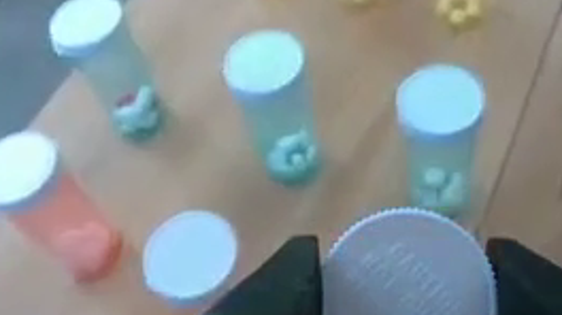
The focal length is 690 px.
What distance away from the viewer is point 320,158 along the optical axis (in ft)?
0.894

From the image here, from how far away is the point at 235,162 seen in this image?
0.279 m

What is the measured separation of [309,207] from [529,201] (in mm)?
199

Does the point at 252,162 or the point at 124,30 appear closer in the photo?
the point at 124,30

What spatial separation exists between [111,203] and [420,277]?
0.668 ft

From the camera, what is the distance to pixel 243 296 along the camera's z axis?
8.3 centimetres

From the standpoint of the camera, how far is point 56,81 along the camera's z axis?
1.705 metres

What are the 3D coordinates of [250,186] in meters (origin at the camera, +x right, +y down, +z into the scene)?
(-0.011, 0.011, 0.272)

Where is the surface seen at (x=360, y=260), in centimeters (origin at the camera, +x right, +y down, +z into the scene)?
(1.2, 1.5, 10.0)

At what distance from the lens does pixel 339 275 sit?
0.100 m

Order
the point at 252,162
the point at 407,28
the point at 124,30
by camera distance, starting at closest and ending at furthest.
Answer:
the point at 124,30 < the point at 252,162 < the point at 407,28

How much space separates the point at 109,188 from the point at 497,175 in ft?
0.504

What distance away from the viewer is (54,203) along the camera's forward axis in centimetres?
22.8

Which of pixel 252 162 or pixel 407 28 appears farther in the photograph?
pixel 407 28

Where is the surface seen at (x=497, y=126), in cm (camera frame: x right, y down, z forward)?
(8.6, -1.2, 26.7)

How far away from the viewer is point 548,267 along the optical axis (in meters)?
0.091

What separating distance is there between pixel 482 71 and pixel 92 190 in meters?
0.168

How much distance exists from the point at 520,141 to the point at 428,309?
35.7 centimetres

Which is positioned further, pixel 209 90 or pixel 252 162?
pixel 209 90

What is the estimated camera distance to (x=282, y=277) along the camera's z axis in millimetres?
89

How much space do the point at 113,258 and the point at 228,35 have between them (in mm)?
114

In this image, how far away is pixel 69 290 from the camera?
0.264 meters

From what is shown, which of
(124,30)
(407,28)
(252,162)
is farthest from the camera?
(407,28)
